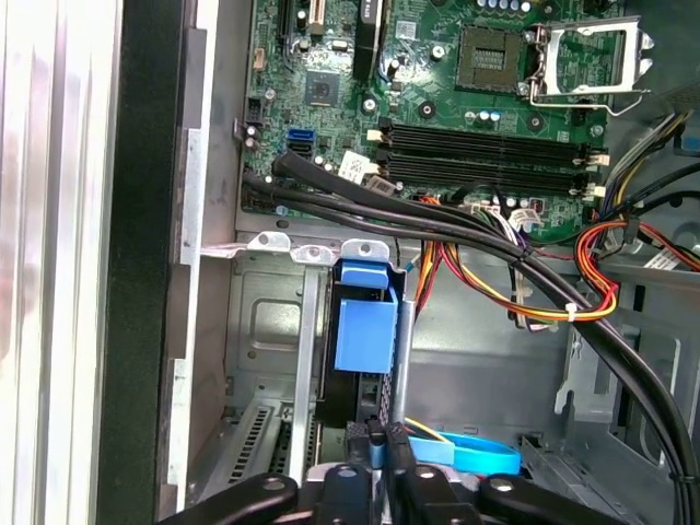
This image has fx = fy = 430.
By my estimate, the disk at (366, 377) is 163 millimetres from the camera.
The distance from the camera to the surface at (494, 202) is 285 millimetres.
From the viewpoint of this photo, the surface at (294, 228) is 299 millimetres away.
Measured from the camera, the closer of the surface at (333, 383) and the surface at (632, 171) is the surface at (333, 383).
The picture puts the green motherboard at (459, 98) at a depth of 292 millimetres.
